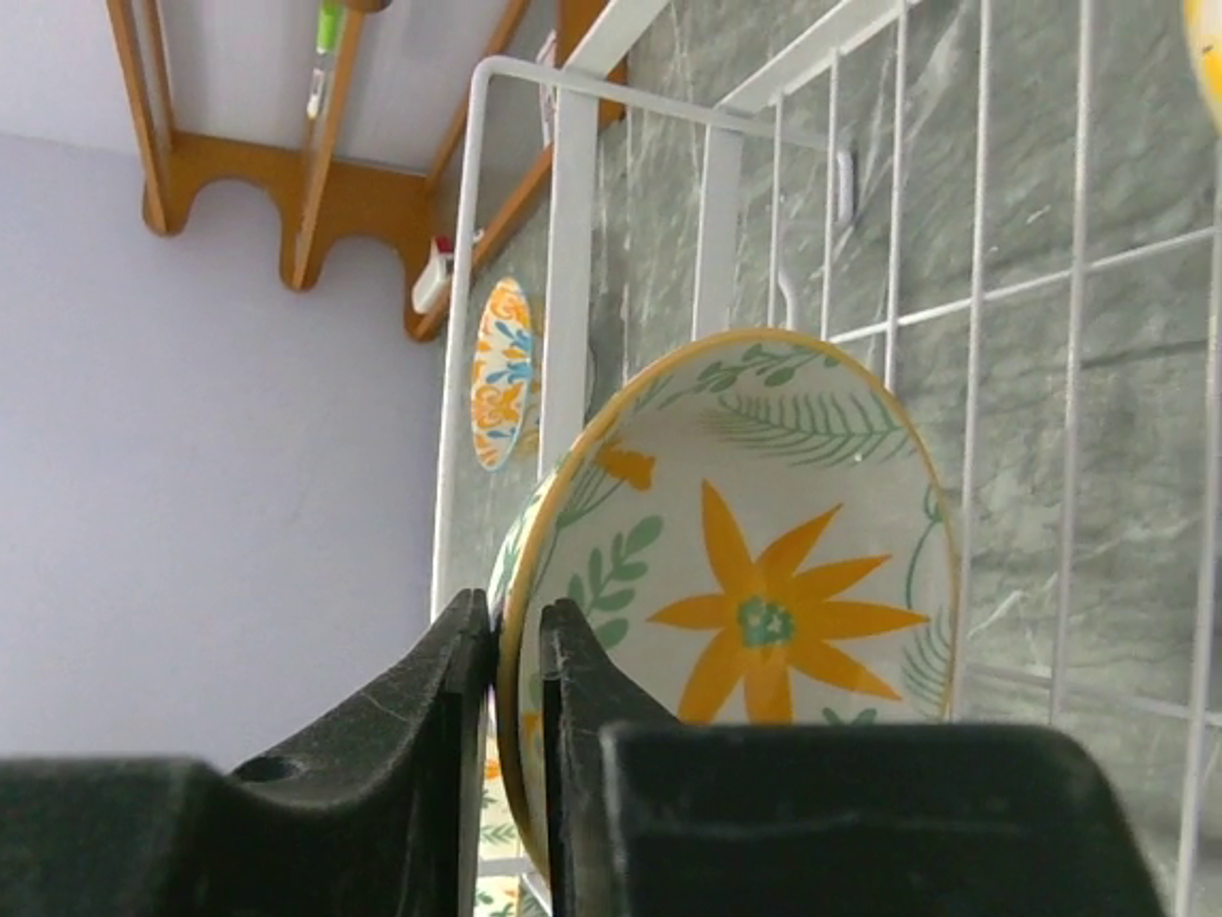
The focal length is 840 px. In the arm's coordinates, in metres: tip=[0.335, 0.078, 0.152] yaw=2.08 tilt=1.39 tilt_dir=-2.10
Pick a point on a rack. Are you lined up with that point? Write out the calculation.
Rack: pixel (830, 37)
Spot straight below the gripper: (966, 605)
Offset right in the picture ≈ -0.054 m
Offset up in the picture ≈ 0.178 m
Picture right, in the arm's axes = (cos(yaw), sin(yaw)) = (cos(2.08), sin(2.08)) = (-0.487, 0.873)
Picture up, in the arm's axes = (-sin(yaw), cos(yaw)) = (-0.873, -0.487)
Move = offset right · picture right + offset up · picture up = -0.054 · (-0.487, 0.873) + 0.178 · (-0.873, -0.487) = (-0.129, -0.134) m
New position = tip + move = (0.335, 0.078) + (-0.129, -0.134) = (0.206, -0.056) m
Length of the move = √((-0.129)² + (-0.134)²) = 0.186 m
Lined up (within 0.02 m)? 0.186 ≥ 0.02, so no
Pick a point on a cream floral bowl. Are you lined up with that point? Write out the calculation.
Cream floral bowl: pixel (741, 523)
Spot straight below the gripper: (966, 605)
Offset right in the picture ≈ -0.014 m
Offset up in the picture ≈ 0.017 m
Picture right, in the arm's axes = (cos(yaw), sin(yaw)) = (cos(2.08), sin(2.08)) = (-0.487, 0.873)
Picture up, in the arm's axes = (-sin(yaw), cos(yaw)) = (-0.873, -0.487)
Move = offset right · picture right + offset up · picture up = -0.014 · (-0.487, 0.873) + 0.017 · (-0.873, -0.487) = (-0.008, -0.021) m
New position = tip + move = (0.335, 0.078) + (-0.008, -0.021) = (0.327, 0.057) m
Length of the move = √((-0.008)² + (-0.021)²) = 0.022 m
Lined up (within 0.02 m)? 0.022 ≥ 0.02, so no
